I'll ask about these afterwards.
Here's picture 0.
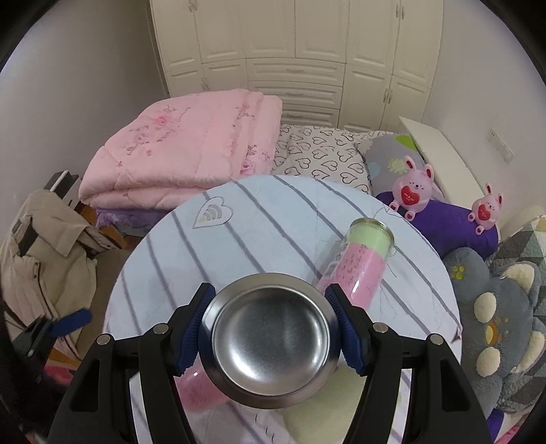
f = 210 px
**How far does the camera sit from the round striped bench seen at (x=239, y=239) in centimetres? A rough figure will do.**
31 cm

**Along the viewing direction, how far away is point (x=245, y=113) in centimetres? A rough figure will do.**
97 cm

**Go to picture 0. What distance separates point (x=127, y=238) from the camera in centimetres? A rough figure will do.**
114 cm

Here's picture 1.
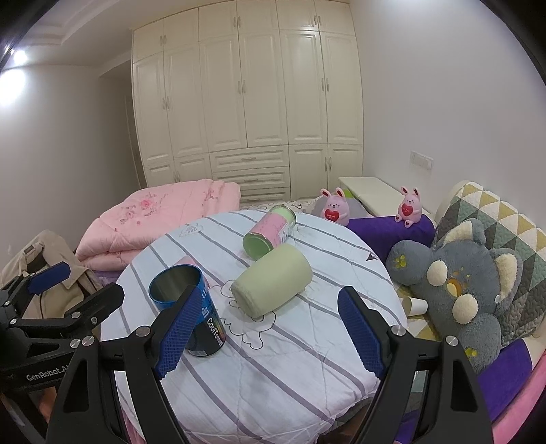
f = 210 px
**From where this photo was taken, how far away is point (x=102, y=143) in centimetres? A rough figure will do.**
206 cm

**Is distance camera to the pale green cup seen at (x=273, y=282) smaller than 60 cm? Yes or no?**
yes

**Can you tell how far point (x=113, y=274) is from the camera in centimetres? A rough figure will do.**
94 cm

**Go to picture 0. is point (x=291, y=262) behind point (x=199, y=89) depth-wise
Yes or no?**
no

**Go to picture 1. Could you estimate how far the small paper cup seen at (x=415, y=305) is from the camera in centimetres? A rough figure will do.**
54 cm

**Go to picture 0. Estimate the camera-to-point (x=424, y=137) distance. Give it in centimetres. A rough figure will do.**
96 cm

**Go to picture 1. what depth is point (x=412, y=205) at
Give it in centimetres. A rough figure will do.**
71 cm

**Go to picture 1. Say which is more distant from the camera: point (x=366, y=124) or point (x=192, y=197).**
point (x=366, y=124)

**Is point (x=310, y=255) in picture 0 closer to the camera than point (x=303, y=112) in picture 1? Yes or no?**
yes

